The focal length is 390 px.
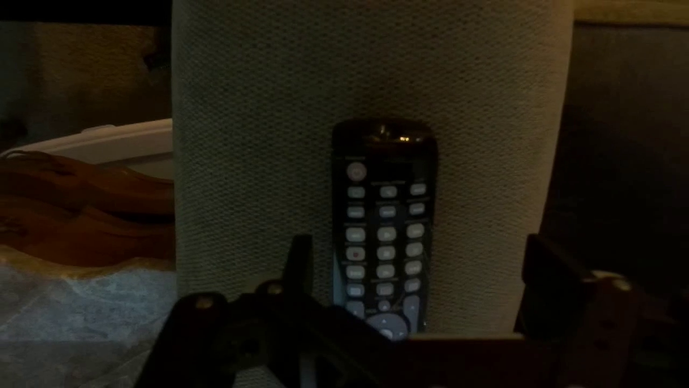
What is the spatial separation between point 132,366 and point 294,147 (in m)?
0.333

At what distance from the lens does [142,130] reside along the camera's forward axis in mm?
700

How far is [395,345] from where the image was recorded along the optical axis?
0.281 ft

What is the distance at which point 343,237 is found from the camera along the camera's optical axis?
0.193 meters

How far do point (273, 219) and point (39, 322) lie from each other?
1.026 ft

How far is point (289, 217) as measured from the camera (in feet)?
0.700

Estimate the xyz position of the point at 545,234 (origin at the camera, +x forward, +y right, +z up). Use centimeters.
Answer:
(38.5, 19.4, -3.7)

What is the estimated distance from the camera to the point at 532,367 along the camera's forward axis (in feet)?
0.283

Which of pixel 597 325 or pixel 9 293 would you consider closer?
pixel 597 325

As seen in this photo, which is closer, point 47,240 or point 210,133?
point 210,133

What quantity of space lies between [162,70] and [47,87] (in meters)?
0.244

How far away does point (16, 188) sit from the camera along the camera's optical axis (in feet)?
1.527

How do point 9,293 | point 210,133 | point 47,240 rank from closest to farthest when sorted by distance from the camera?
1. point 210,133
2. point 9,293
3. point 47,240

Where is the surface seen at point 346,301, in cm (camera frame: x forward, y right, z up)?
(20.4, 0.0, -5.4)

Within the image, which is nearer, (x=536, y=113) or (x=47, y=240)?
(x=536, y=113)

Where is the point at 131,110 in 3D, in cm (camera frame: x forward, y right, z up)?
(83.9, -45.7, 18.2)

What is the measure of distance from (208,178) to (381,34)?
0.121 metres

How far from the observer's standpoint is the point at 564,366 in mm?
77

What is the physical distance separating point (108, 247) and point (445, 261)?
1.267 feet

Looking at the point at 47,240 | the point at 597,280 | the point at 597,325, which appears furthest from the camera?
the point at 47,240

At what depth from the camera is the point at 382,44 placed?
0.186 m

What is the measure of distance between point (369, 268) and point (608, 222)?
304 millimetres

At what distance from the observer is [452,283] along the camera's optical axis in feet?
0.780
